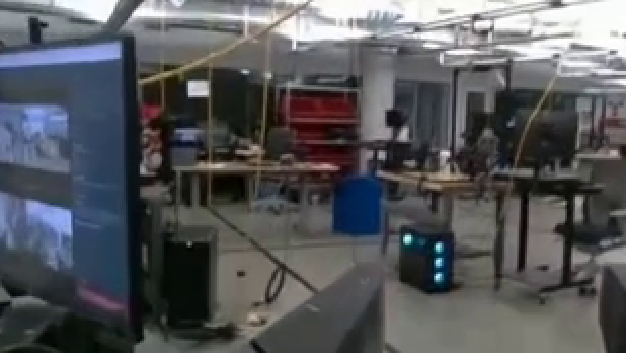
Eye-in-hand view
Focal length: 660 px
> What's the length of the vector from pixel (272, 5) to pixel (191, 317) (feet)?
9.6 ft
> Does pixel (450, 110) fall at a range of less than 50 ft from the camera?
Yep
> Which of pixel (371, 78) and pixel (209, 266) is at the greater distance from the camera?
Pixel (371, 78)
> Guess how far pixel (363, 147) is from the lens. In feet, please.
20.6 ft
